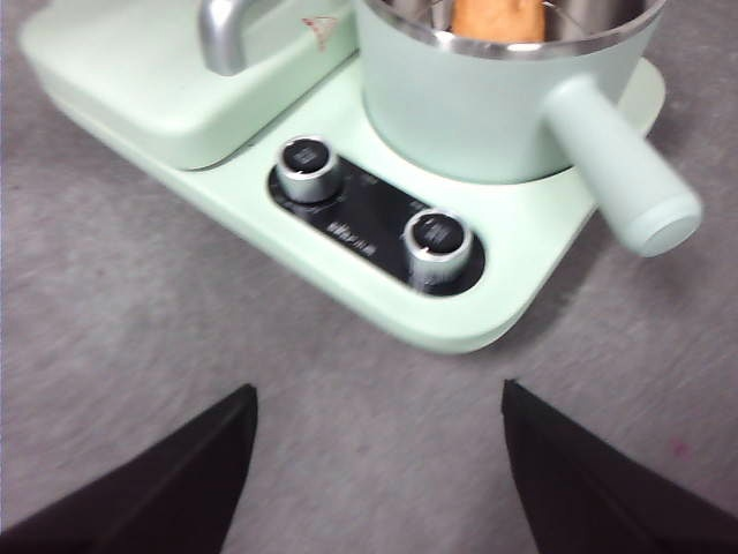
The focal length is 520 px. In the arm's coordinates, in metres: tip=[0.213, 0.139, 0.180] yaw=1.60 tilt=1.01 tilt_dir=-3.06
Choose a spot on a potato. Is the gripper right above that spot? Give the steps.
Potato: pixel (498, 17)
Going straight down, the gripper lands at: (403, 532)
Error right in the image ≈ 0.066 m
Error up in the image ≈ 0.259 m
Image right, in the arm's axes = (cos(yaw), sin(yaw)) = (cos(1.60), sin(1.60)) = (-0.029, 1.000)
Image up, in the arm's axes = (-sin(yaw), cos(yaw)) = (-1.000, -0.029)
Move = error right × image right + error up × image up = 0.066 × (-0.029, 1.000) + 0.259 × (-1.000, -0.029) = (-0.261, 0.058) m
New position = tip + move = (0.213, 0.139) + (-0.261, 0.058) = (-0.048, 0.197) m
Length of the move = √((-0.261)² + 0.058²) = 0.267 m
Lined up (within 0.02 m)? 0.267 ≥ 0.02, so no
